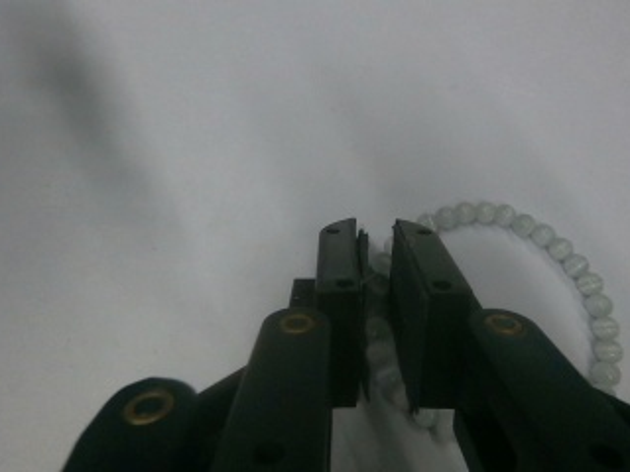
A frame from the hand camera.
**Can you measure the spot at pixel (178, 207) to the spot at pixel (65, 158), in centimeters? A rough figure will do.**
about 4cm

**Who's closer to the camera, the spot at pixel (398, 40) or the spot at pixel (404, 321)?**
the spot at pixel (404, 321)

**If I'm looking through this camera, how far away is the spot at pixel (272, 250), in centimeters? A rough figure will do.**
about 12cm

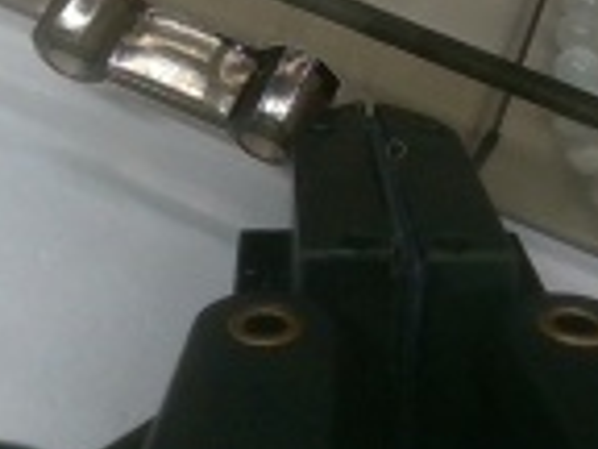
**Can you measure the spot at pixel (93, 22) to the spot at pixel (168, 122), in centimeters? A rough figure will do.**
about 3cm

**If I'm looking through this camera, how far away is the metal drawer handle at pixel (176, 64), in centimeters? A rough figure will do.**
about 9cm

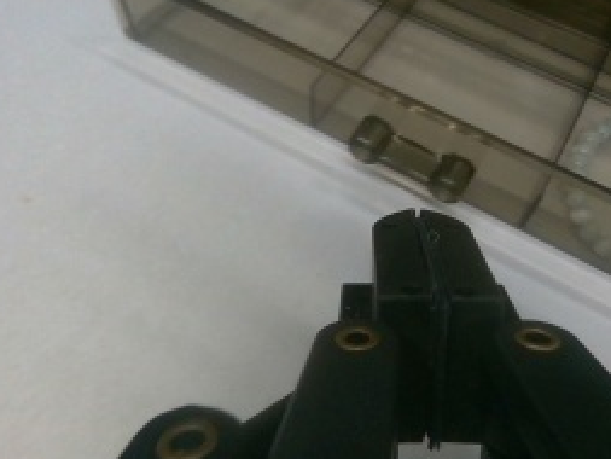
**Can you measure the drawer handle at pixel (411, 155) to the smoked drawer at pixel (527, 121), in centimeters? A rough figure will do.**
about 5cm

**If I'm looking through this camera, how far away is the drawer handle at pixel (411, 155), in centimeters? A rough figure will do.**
about 14cm

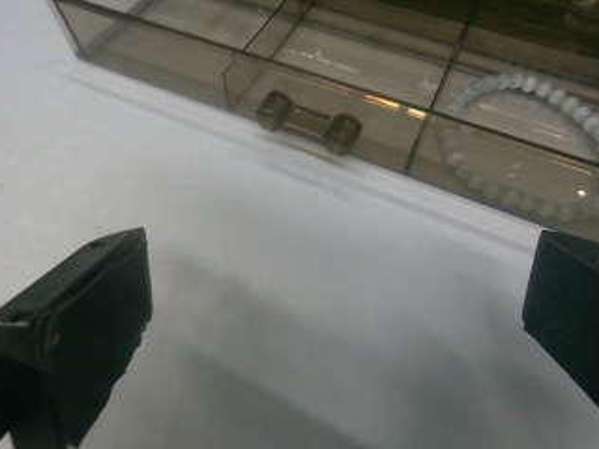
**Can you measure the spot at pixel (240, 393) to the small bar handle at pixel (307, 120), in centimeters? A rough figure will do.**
about 9cm

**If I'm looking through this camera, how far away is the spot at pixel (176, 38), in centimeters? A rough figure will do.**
about 14cm

